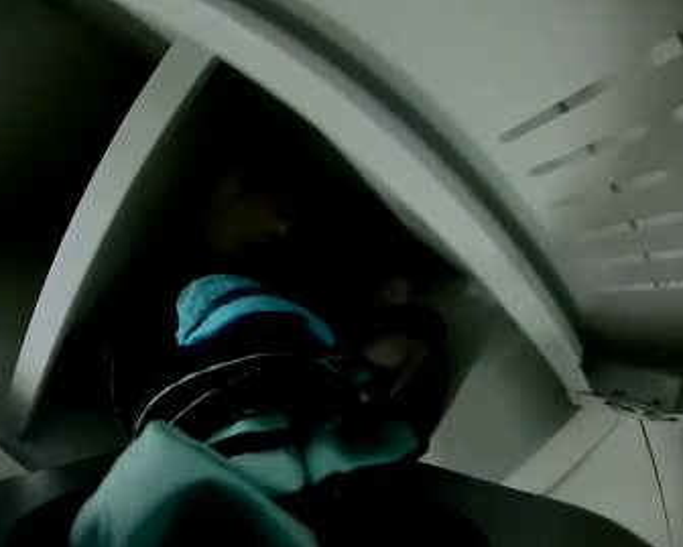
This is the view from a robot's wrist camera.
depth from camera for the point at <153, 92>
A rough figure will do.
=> 10 centimeters.
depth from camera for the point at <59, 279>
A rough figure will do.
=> 11 centimeters.
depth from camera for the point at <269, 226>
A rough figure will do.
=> 25 centimeters.
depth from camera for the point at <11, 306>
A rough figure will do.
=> 19 centimeters.
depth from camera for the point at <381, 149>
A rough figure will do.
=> 8 centimeters.
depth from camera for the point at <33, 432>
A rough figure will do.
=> 13 centimeters.
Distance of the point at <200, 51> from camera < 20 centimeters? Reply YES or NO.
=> YES.
